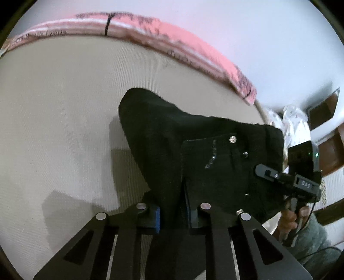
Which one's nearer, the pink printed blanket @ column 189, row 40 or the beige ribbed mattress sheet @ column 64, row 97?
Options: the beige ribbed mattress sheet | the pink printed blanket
the beige ribbed mattress sheet

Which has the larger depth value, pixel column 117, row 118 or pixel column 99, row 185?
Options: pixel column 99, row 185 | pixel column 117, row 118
pixel column 117, row 118

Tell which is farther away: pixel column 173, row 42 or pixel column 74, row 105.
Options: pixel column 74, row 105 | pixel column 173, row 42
pixel column 173, row 42

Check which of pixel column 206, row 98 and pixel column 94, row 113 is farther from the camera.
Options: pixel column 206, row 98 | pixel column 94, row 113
pixel column 206, row 98

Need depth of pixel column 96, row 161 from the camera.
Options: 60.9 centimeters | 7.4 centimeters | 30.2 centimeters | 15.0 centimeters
15.0 centimeters

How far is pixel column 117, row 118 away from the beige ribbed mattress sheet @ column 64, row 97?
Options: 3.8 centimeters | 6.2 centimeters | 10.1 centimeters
10.1 centimeters

